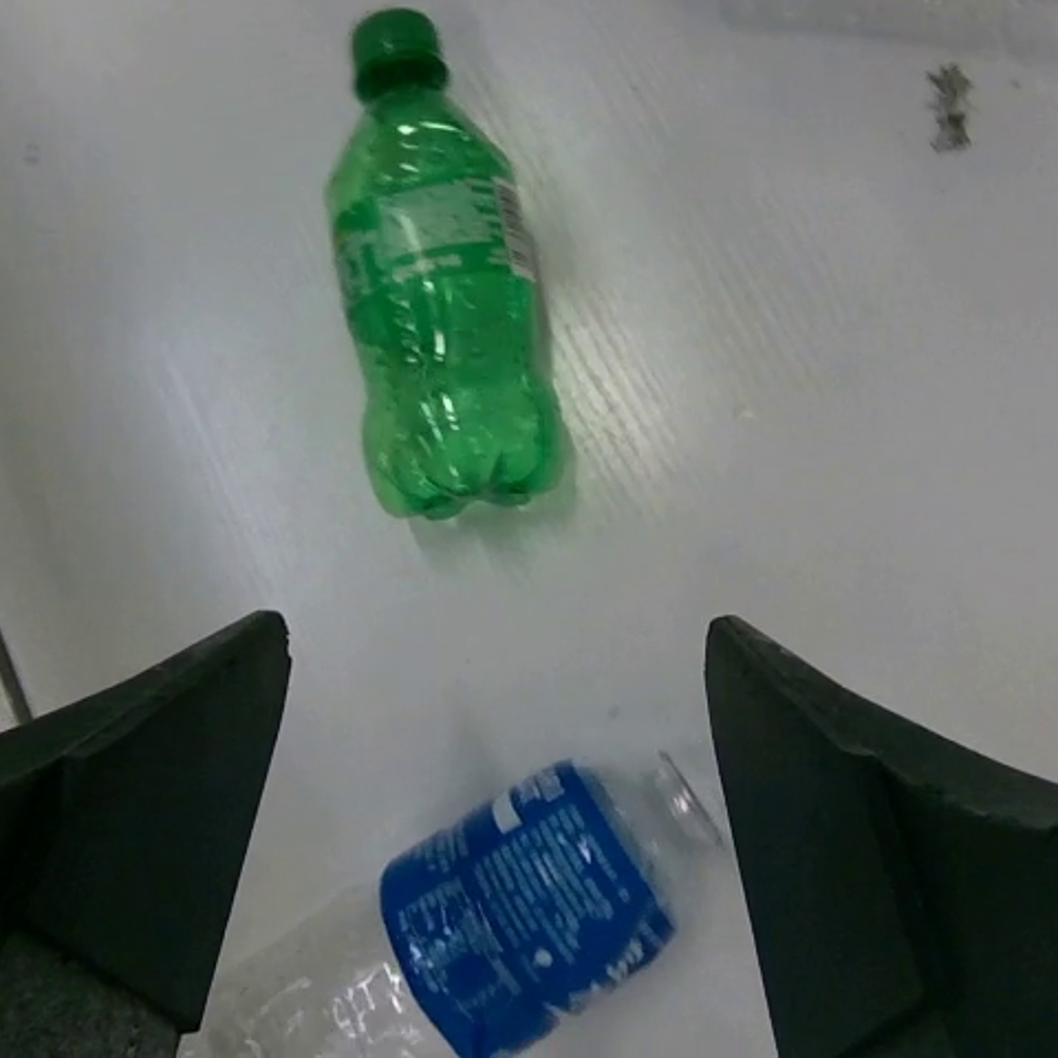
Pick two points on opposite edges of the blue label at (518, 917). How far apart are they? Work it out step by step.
True size ≈ 6.9 cm
Edge pixels: (410, 984), (630, 849)
Size in pixels = √((630 - 410)² + (984 - 849)²) = 258 px
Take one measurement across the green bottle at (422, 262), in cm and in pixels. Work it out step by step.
True size ≈ 5.8 cm
Edge pixels: (339, 276), (531, 245)
Size in pixels = √((531 - 339)² + (276 - 245)²) = 194 px
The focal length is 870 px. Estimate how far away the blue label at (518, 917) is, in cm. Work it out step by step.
Distance = focal length × true size / size in pixels = 870 × 6.9 / 258 = 23.3 cm
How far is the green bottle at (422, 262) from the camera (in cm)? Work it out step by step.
Distance = focal length × true size / size in pixels = 870 × 5.8 / 194 = 26.0 cm
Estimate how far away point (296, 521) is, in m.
0.307
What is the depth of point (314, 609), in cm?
30.4
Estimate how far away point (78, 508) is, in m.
0.319
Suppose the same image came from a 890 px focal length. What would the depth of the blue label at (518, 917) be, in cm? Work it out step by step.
Distance = focal length × true size / size in pixels = 890 × 6.9 / 258 = 23.8 cm
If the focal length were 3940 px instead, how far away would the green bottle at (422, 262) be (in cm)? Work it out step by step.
Distance = focal length × true size / size in pixels = 3940 × 5.8 / 194 = 117.8 cm
